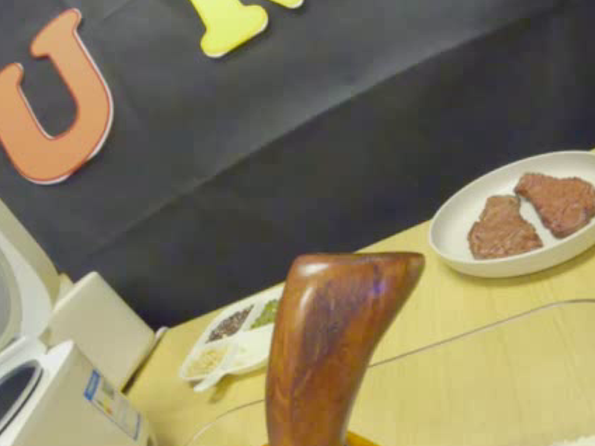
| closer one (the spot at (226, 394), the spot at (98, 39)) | the spot at (226, 394) |
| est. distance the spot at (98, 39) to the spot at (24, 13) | 7.8 inches |
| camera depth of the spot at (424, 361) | 12.3 inches |
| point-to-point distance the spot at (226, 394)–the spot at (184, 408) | 2.3 inches |
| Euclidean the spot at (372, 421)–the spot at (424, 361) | 2.6 inches |
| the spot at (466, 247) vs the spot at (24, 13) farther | the spot at (24, 13) |
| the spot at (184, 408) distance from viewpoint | 17.1 inches |
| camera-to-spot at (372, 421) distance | 11.0 inches |
